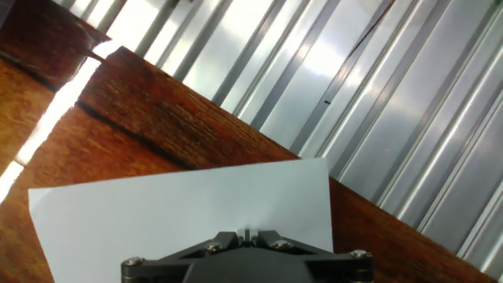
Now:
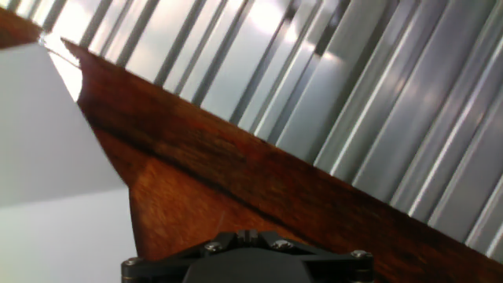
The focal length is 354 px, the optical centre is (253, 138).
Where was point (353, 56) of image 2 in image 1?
out of view
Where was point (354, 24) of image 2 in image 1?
out of view
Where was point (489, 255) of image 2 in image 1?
out of view
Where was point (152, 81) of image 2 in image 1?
[370, 199]
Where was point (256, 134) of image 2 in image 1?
[484, 270]
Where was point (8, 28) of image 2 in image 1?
[211, 125]
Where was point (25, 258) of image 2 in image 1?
out of view
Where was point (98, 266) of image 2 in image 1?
out of view
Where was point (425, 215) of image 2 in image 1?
out of view
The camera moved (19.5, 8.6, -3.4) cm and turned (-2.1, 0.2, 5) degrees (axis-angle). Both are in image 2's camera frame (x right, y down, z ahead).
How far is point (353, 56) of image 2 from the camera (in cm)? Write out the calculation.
In image 1: out of view, so can't triangulate
Depth: about 32.7 cm
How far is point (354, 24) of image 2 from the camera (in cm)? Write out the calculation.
In image 1: out of view, so can't triangulate
Depth: about 32.7 cm
